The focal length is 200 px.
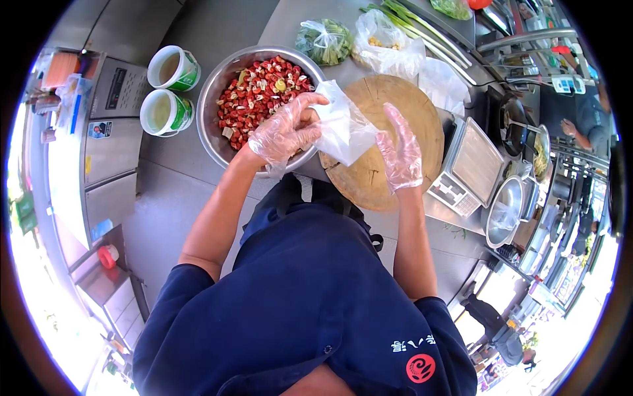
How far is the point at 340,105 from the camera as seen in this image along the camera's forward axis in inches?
13.30

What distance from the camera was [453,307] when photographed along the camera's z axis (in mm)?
1909

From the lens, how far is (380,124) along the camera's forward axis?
0.53 meters

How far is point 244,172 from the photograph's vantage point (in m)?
0.30

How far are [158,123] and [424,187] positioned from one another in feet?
5.18

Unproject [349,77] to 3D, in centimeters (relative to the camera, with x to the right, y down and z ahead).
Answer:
(12.8, -42.9, 66.8)

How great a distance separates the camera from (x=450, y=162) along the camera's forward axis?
0.60 metres

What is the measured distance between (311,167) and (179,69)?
1.04 meters

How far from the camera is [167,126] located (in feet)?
3.10

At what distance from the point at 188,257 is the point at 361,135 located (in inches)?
15.64

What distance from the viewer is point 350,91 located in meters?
0.52

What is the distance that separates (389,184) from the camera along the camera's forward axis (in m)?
0.32

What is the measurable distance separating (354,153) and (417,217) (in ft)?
0.53

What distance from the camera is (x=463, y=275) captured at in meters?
1.77

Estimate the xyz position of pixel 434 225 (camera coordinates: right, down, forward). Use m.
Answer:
(0.942, 0.261, 1.397)

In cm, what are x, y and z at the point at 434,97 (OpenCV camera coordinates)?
(45.4, -36.2, 61.6)
